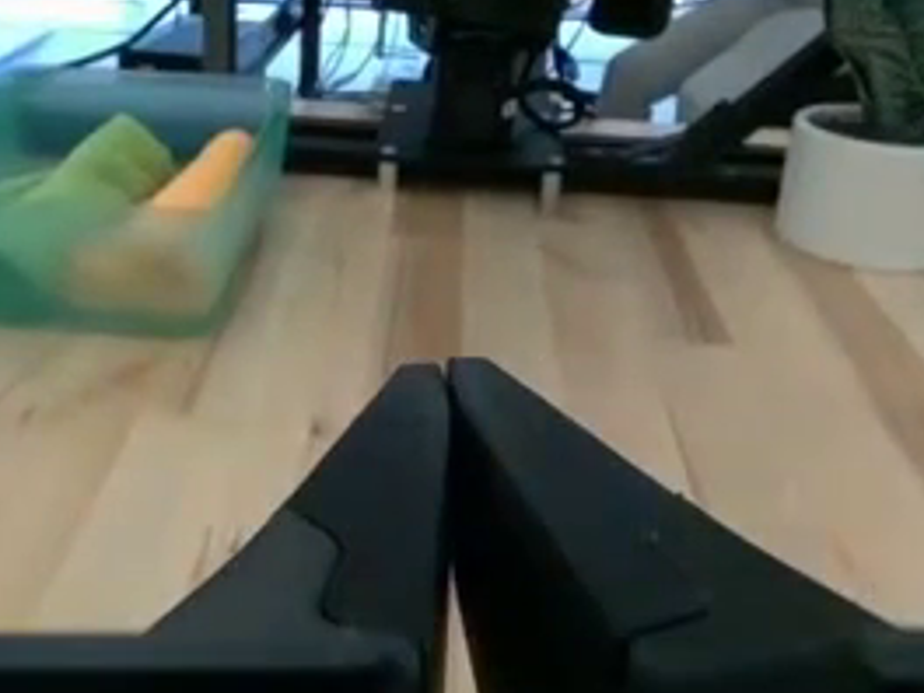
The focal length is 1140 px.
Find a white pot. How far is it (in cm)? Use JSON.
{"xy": [869, 190], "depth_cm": 63.4}
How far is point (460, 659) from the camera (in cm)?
33.1
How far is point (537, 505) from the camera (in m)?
0.074
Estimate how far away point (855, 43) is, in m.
0.655
